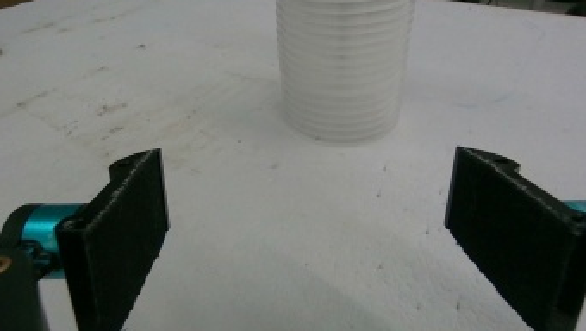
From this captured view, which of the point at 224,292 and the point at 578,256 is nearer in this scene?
the point at 578,256

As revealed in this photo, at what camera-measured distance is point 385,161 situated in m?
0.197

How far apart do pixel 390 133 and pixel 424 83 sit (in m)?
0.067

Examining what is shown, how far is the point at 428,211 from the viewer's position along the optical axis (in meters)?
0.170

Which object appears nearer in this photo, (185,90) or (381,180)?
(381,180)

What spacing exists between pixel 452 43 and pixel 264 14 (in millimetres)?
189

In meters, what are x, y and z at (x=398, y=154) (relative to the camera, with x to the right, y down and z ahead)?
(0.055, -0.006, 0.201)

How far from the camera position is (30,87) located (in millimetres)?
282

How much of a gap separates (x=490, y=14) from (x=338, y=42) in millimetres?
256

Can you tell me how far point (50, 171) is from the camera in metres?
0.199

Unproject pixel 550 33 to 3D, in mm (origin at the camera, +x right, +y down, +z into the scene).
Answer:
(209, -107, 314)

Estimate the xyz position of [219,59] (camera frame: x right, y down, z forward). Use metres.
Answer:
(-0.061, -0.088, 0.306)

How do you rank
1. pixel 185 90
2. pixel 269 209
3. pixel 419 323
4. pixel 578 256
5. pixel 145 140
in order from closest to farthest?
pixel 578 256
pixel 419 323
pixel 269 209
pixel 145 140
pixel 185 90

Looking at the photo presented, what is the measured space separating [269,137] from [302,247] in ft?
0.265

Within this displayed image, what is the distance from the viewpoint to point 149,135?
223 mm

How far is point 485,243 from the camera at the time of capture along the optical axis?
90 millimetres

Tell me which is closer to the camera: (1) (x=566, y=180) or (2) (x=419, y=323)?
(2) (x=419, y=323)

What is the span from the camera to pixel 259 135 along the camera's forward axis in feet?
0.719

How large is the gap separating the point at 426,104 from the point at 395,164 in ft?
0.215

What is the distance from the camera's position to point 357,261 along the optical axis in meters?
0.151

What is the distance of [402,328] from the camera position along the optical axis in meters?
0.130

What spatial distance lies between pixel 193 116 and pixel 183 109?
1.4 centimetres

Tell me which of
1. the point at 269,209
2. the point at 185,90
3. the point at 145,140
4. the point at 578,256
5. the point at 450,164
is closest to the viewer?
the point at 578,256
